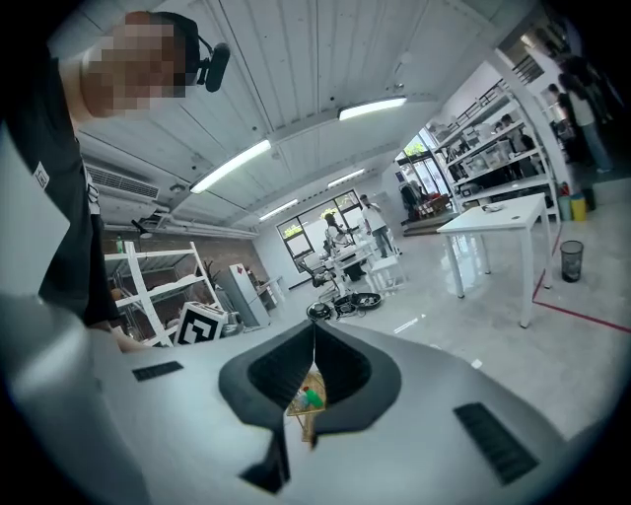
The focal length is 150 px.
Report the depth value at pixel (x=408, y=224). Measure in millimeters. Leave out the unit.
4443
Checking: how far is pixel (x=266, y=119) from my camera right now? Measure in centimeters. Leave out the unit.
149.3
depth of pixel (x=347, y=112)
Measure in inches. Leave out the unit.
59.0
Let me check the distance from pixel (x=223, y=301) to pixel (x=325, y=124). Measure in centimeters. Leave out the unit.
318.0
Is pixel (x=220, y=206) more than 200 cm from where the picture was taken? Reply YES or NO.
YES
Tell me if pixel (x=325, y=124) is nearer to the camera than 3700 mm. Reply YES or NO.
YES
